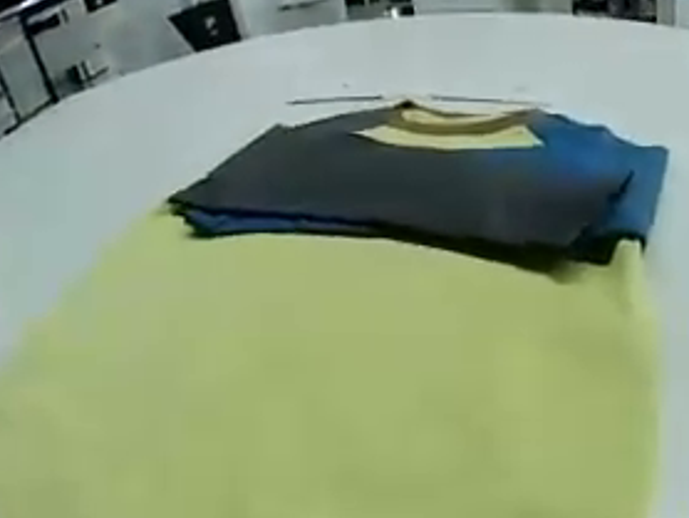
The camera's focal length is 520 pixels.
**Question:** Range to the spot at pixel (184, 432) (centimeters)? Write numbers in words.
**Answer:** twenty centimetres

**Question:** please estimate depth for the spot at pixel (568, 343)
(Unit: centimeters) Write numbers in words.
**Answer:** nineteen centimetres

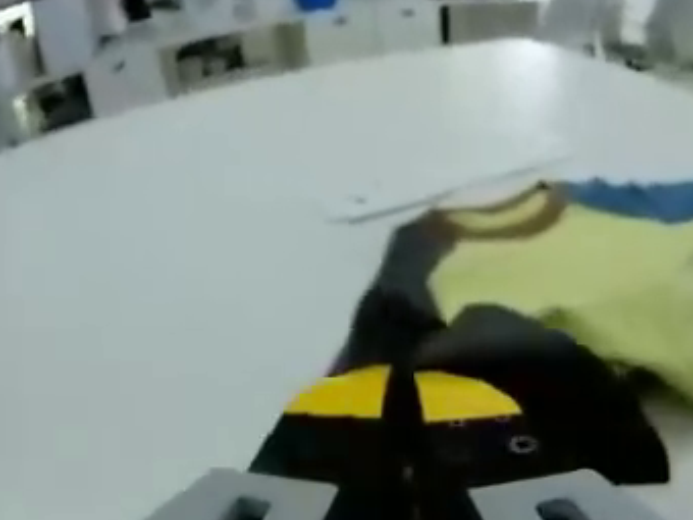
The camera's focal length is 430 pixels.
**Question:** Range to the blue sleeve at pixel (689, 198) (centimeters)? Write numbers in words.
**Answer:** thirty-four centimetres

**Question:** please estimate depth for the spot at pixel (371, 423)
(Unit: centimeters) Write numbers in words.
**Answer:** nine centimetres

